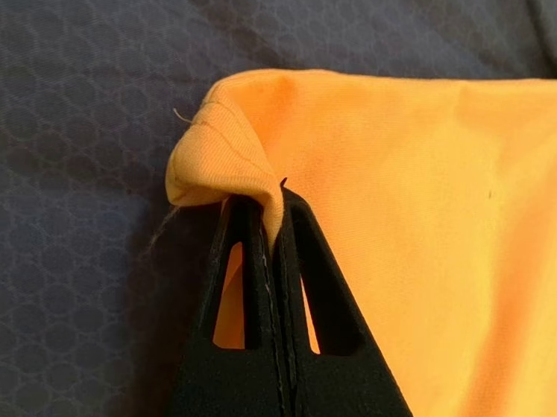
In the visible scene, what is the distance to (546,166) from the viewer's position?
0.195 meters

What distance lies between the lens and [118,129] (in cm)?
11.3

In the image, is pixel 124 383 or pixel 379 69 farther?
pixel 379 69

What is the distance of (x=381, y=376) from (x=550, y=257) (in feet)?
0.469

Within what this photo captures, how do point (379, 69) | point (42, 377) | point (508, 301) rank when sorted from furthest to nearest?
point (508, 301) > point (379, 69) > point (42, 377)

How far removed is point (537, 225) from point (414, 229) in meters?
0.061

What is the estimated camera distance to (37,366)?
103 millimetres

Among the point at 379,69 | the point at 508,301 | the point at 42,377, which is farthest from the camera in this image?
the point at 508,301

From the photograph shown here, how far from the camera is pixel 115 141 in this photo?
0.113 m

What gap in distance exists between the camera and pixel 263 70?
13.2 centimetres

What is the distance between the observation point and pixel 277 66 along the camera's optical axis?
13.6 cm

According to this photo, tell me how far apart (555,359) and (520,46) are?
12.4 centimetres

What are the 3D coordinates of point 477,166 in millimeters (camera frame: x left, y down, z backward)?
(-68, -15, -178)

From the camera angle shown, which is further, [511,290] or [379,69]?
[511,290]

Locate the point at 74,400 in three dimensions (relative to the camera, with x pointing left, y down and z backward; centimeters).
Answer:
(4.8, 4.5, -10.8)

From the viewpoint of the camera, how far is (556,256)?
0.652 ft

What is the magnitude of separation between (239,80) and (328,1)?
0.041 m

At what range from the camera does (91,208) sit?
11.0cm

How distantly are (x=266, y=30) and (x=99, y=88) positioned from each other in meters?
0.050

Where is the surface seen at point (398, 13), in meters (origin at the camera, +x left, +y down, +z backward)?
(-0.038, -0.062, -0.161)

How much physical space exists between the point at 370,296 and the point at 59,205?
0.313 feet

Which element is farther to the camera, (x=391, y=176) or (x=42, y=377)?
(x=391, y=176)

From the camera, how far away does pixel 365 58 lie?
0.153m
